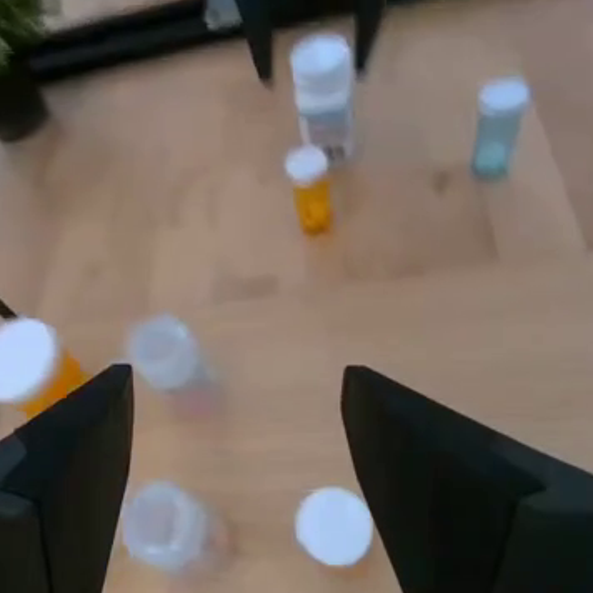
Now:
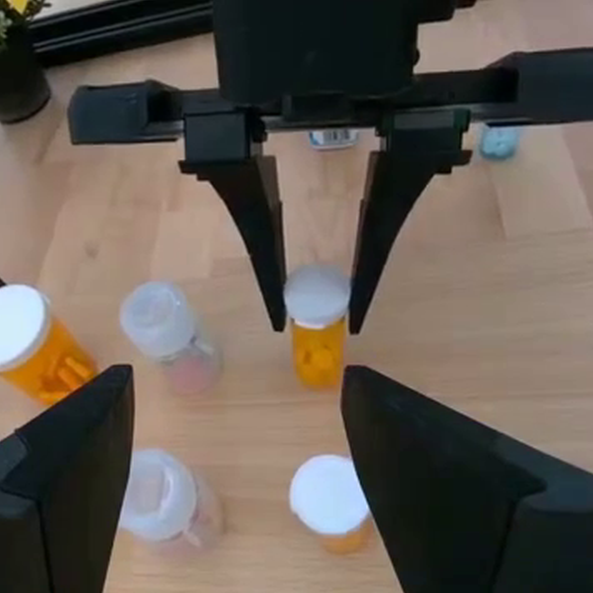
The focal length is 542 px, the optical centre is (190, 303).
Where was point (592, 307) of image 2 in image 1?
[583, 333]
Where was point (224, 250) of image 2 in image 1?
[224, 277]
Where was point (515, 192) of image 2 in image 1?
[508, 212]
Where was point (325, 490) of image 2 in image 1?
[330, 523]
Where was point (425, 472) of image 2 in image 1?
on the gripper
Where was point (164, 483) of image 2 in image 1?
[174, 516]
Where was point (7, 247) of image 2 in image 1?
[9, 267]
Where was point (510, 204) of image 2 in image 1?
[503, 224]
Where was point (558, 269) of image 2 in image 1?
[550, 294]
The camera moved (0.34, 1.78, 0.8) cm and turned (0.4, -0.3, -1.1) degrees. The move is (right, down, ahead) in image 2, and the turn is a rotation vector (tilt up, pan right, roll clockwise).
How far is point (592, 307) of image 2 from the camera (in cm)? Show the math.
Same point in image 1: (583, 333)
Lens distortion: small
Without the rotation = (583, 333) rotated by (-0.4, 0.3, 1.1) degrees = (587, 345)
Disparity in y = 345 − 307 = 38 px
Pixels from centre = 345 − 303 = 42 px
Depth = (focal length × move down − pixels from centre × move ahead) ÷ disparity = (542 × 1.78 − 42 × 0.8) ÷ 38 = (964.76 − 33.6) ÷ 38 = 931.16 ÷ 38 = 24.5 cm
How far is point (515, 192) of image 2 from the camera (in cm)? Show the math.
Same point in image 1: (508, 212)
Lens distortion: small
Without the rotation = (508, 212) rotated by (-0.4, 0.3, 1.1) degrees = (513, 222)
Disparity in y = 222 − 192 = 30 px
Pixels from centre = 222 − 303 = -81 px
Depth = (focal length × move down − pixels from centre × move ahead) ÷ disparity = (542 × 1.78 − (-81) × 0.8) ÷ 30 = (964.76 − (-64.8)) ÷ 30 = 1029.56 ÷ 30 = 34.3 cm
